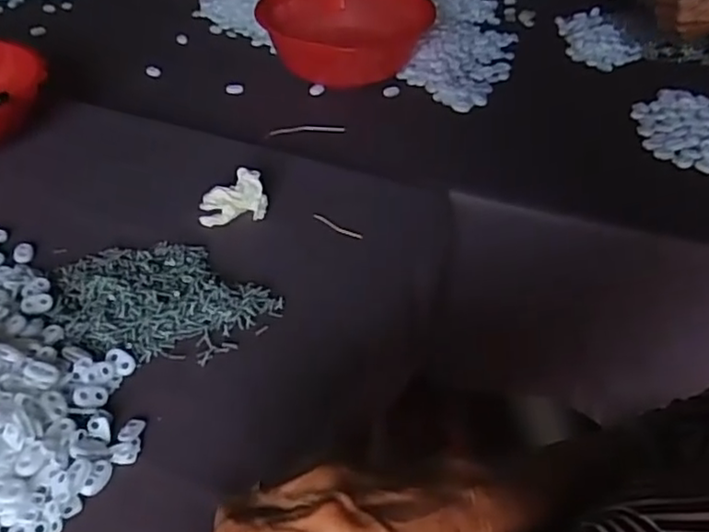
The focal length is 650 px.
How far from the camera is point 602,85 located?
0.945m

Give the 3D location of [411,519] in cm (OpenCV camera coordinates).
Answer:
(2.4, 10.8, 28.7)

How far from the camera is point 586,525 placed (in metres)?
0.260

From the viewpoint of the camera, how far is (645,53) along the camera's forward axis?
39.26 inches

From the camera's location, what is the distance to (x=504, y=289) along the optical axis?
74.5cm

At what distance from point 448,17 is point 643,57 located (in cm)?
30.3

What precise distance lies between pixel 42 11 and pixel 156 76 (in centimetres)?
34.1

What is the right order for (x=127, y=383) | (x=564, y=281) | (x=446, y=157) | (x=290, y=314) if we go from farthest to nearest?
(x=446, y=157), (x=564, y=281), (x=290, y=314), (x=127, y=383)

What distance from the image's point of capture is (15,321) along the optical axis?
1.543 ft

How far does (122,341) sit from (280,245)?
0.170 meters

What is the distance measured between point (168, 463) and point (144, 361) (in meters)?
0.088

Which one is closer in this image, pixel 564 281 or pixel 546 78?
pixel 564 281

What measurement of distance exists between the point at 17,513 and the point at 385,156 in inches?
23.58

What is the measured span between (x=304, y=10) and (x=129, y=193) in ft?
1.497

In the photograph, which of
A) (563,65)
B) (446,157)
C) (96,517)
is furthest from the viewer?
(563,65)

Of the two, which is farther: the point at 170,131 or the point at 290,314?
the point at 170,131

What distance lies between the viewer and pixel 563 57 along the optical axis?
38.36 inches

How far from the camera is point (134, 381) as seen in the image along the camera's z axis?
46.0 centimetres

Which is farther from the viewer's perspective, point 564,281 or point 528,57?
point 528,57

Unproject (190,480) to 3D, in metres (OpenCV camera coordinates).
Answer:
(-0.101, 0.131, 0.408)

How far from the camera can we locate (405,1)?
0.871 metres

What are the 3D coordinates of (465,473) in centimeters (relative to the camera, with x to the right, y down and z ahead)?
(5.3, 10.0, 32.5)

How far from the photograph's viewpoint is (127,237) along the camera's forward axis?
0.577 meters
